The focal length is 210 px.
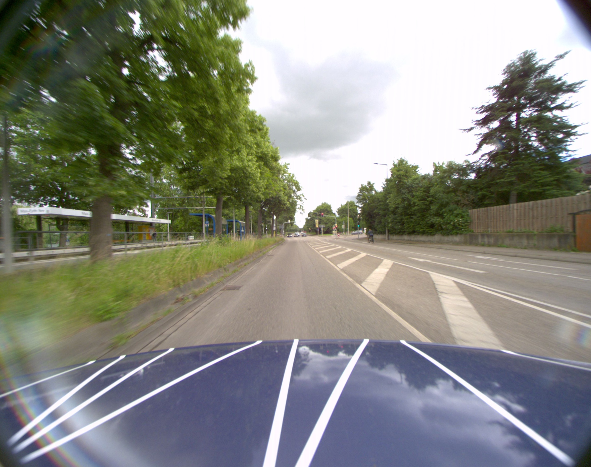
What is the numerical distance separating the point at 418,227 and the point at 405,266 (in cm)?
1527

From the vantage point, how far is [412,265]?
982cm

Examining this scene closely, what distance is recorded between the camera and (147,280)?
15.7 feet

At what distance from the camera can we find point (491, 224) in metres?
14.7

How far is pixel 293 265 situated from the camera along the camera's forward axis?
441 inches

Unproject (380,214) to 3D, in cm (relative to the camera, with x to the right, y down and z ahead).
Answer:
(1181, -305, 2917)

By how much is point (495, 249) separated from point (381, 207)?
17413 millimetres

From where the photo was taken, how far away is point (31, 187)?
15870 millimetres

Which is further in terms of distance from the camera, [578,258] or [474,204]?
[474,204]

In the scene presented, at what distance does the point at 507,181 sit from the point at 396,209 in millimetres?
11500

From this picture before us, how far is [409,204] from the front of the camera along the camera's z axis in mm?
24098

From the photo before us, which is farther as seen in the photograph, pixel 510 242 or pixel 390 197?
pixel 390 197

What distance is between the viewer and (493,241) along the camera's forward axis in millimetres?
14266

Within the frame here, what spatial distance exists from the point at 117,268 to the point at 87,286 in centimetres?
65

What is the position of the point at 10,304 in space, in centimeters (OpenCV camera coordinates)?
(-402, 97, 291)

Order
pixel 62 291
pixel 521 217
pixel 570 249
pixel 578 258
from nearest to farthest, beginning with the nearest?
1. pixel 62 291
2. pixel 578 258
3. pixel 570 249
4. pixel 521 217

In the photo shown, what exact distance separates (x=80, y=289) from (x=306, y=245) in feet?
85.3

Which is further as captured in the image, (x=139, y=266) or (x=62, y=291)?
(x=139, y=266)

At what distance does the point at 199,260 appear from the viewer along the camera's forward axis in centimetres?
698

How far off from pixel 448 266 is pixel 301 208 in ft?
91.1

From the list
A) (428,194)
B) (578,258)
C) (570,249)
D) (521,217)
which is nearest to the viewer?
(578,258)

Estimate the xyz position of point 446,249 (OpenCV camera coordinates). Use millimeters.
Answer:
(10941, 979, 15114)

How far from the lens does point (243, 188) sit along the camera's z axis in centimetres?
1347
